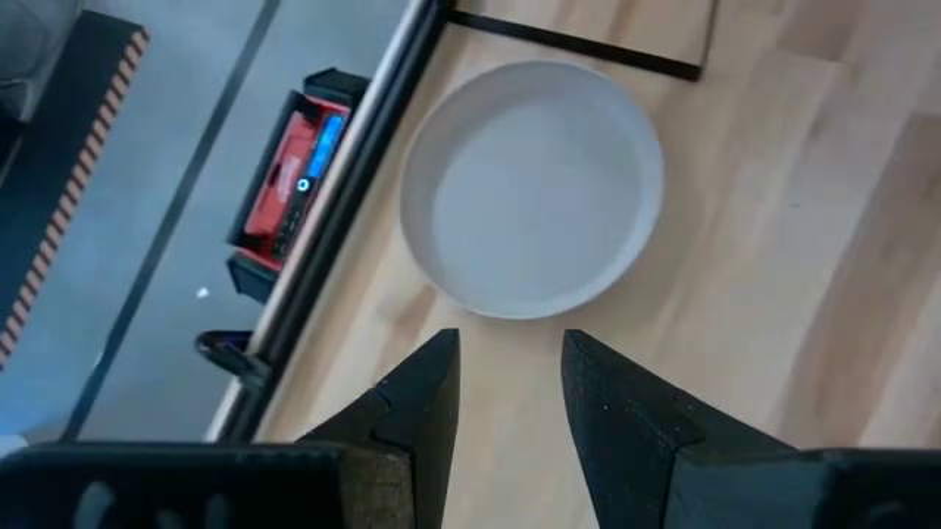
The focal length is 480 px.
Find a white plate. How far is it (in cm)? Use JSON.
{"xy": [534, 177], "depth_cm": 34.7}
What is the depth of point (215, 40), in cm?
179.0
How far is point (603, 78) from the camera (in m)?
0.329
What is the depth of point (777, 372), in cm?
27.9
